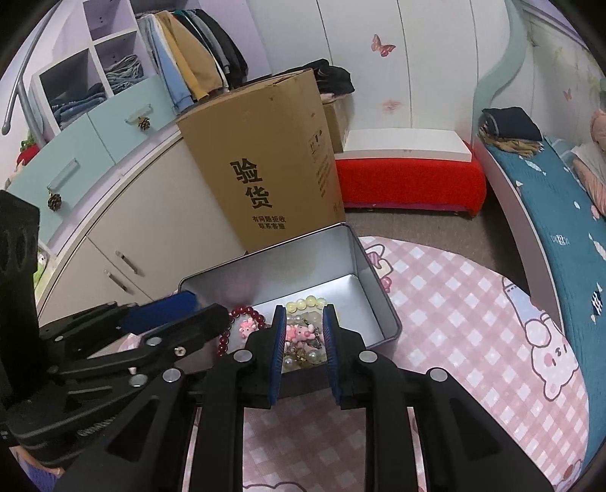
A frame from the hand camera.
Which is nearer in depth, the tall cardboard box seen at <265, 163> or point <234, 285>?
point <234, 285>
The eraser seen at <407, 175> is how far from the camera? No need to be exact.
eraser not found
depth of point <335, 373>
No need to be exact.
~76 mm
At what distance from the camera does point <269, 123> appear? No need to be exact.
~600 mm
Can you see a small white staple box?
no
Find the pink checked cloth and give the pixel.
<455, 303>
